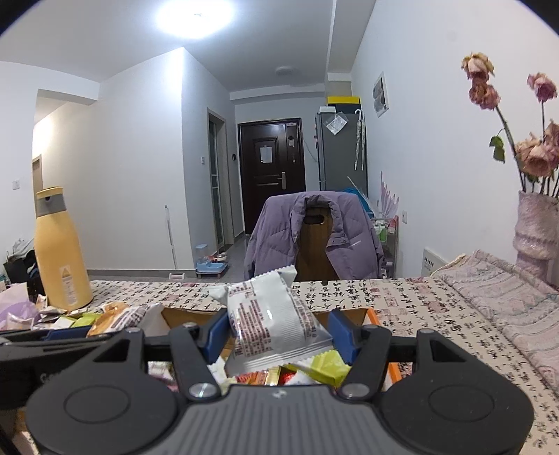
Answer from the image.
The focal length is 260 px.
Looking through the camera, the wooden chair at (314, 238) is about 1.17 meters away.
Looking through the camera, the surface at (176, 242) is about 2.78 meters away.
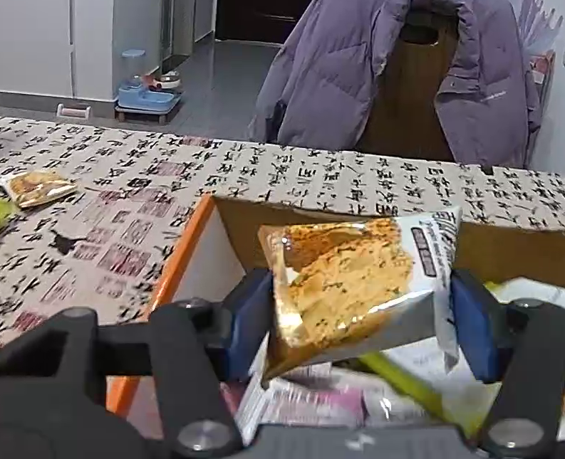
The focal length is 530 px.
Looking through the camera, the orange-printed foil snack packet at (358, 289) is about 0.14 meters away.
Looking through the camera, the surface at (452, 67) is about 1.07 meters away.
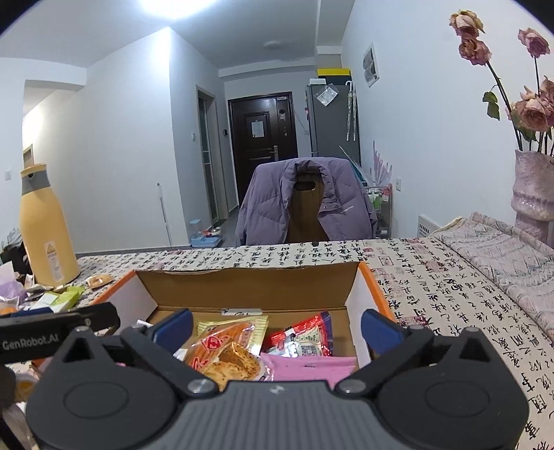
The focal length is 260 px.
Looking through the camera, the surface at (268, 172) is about 1.13 meters away.
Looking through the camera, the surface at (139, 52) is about 2.00 meters away.
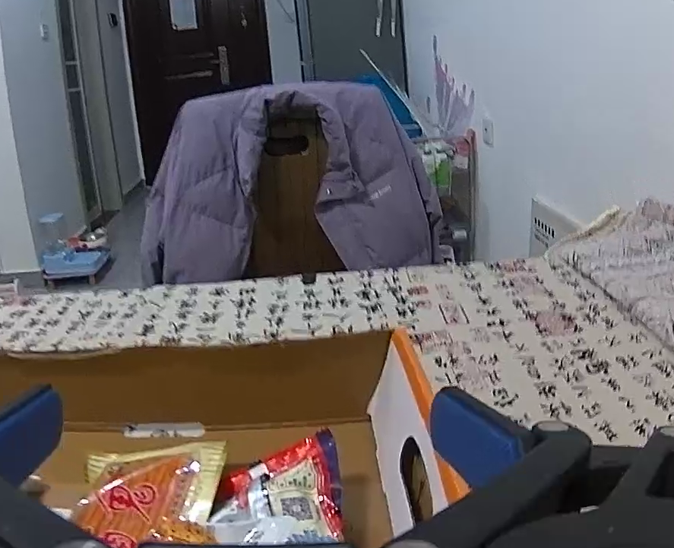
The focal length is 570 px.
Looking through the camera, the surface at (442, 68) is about 2.25 meters away.
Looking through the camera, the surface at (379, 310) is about 0.56 meters away.
